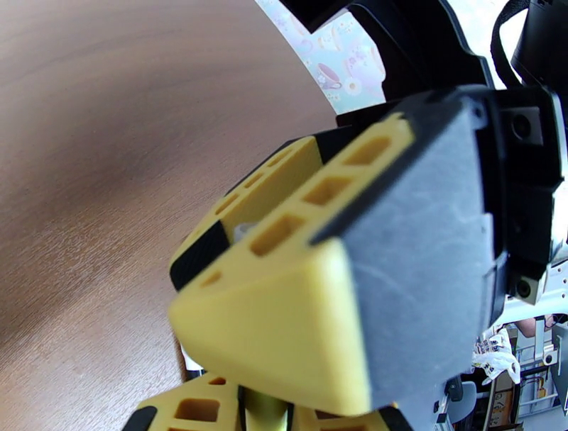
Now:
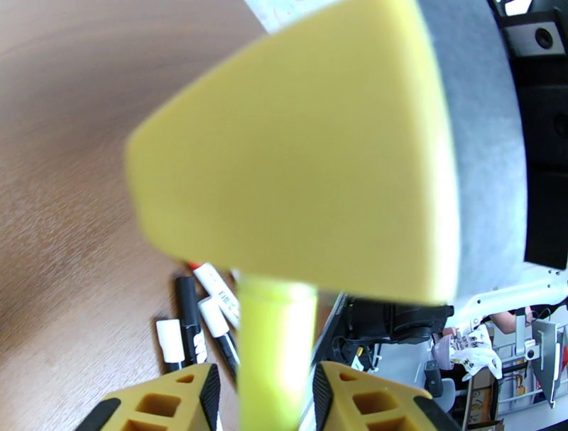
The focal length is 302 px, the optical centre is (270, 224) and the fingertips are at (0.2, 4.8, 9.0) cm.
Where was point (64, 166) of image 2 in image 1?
[88, 186]
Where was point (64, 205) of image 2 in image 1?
[89, 225]
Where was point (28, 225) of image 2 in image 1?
[54, 244]
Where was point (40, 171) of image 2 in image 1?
[64, 192]
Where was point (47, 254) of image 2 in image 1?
[74, 271]
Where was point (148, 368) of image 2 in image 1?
[170, 375]
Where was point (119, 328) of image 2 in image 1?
[143, 338]
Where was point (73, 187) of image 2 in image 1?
[97, 207]
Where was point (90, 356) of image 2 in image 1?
[115, 364]
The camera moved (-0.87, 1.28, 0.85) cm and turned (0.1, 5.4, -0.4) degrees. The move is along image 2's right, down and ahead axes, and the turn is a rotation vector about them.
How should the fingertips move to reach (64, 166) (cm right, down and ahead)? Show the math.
Match in image 1: (88, 186)
Lens distortion: too large to triangulate
Depth by eye: about 17.4 cm
Right of the camera: about -14.9 cm
Down from the camera: about -4.2 cm
From the fingertips = (right, down, depth) - fingertips = (-14.9, -4.2, 17.4) - (0.2, 4.8, 9.0) = (-15.1, -9.0, 8.4) cm
Between the fingers? no
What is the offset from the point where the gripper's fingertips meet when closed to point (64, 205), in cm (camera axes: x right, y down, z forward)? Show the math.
Match in image 1: (89, 225)
Lens distortion: too large to triangulate
Depth by eye: about 17.0 cm
Right of the camera: about -14.2 cm
Down from the camera: about -1.3 cm
From the fingertips = (right, down, depth) - fingertips = (-14.2, -1.3, 17.0) - (0.2, 4.8, 9.0) = (-14.4, -6.1, 8.0) cm
Between the fingers? no
